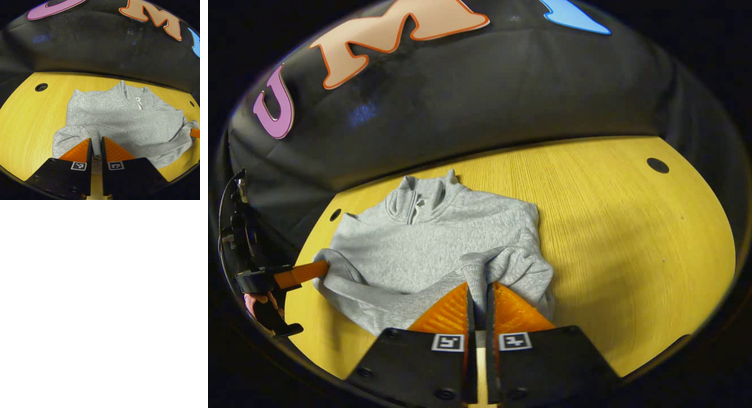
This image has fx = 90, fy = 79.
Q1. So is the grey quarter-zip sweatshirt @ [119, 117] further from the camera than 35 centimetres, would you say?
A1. no

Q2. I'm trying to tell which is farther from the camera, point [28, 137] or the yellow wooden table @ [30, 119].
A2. the yellow wooden table @ [30, 119]

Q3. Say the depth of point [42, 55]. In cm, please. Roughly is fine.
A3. approx. 27 centimetres

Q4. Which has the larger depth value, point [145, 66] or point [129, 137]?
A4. point [145, 66]

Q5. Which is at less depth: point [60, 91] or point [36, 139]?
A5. point [36, 139]

